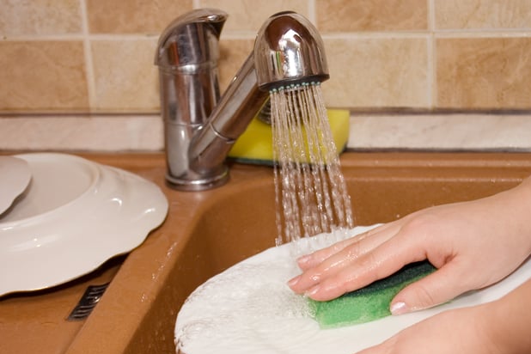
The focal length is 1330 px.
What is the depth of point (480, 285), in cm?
90.4
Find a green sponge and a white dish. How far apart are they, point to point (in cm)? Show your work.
Green sponge: pixel (368, 299), depth ≈ 90.3 cm
White dish: pixel (283, 325), depth ≈ 90.0 cm
Difference in the image plane ≈ 6.0 cm
Depth difference = 90.3 − 90.0 = 0.3 cm
Straight-line distance = √(difference in the image plane² + depth difference²) = √(6.0² + 0.3²) = 6.0 cm
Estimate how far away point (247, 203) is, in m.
1.107
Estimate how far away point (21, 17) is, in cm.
116.0
